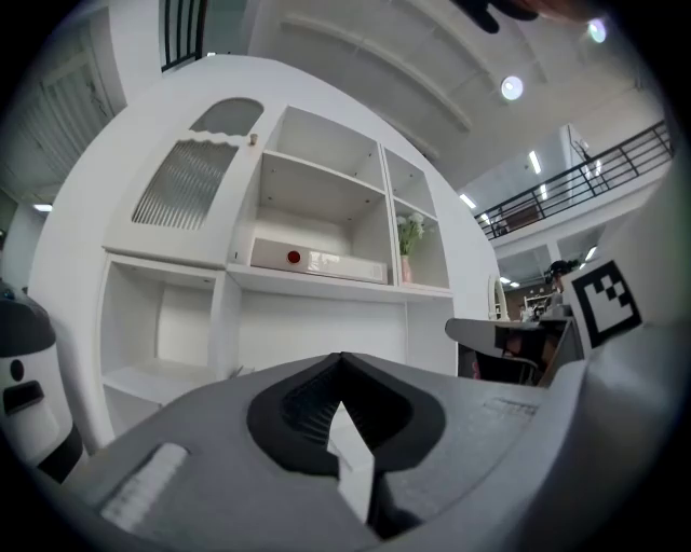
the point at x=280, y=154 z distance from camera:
14 inches
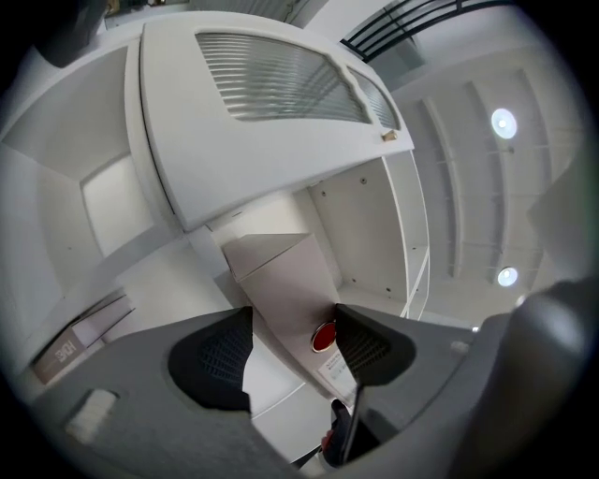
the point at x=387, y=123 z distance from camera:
10 inches
